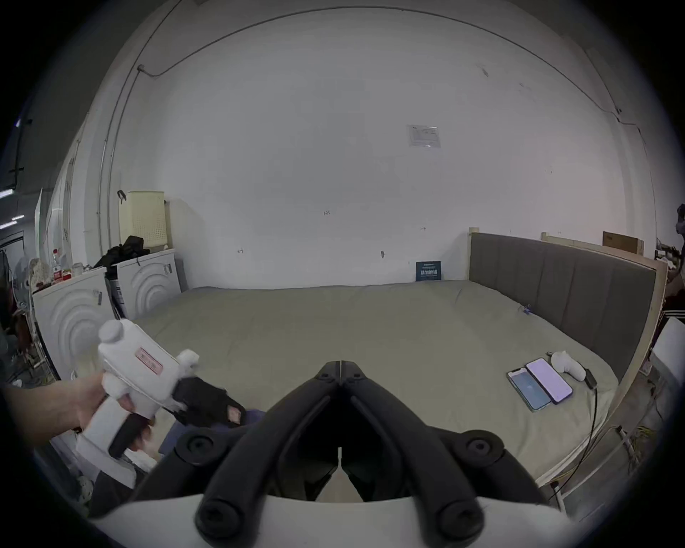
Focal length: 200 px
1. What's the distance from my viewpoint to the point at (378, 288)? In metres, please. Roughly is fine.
The point at (378, 288) sits about 1.15 m away.
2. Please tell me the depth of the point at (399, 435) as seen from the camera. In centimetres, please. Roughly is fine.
Around 5 cm.
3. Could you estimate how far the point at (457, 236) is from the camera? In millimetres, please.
1210 mm or so.
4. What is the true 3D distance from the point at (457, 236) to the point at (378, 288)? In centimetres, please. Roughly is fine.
Around 67 cm, point to point.
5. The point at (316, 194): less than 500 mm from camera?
No.
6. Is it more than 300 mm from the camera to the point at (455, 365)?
Yes.
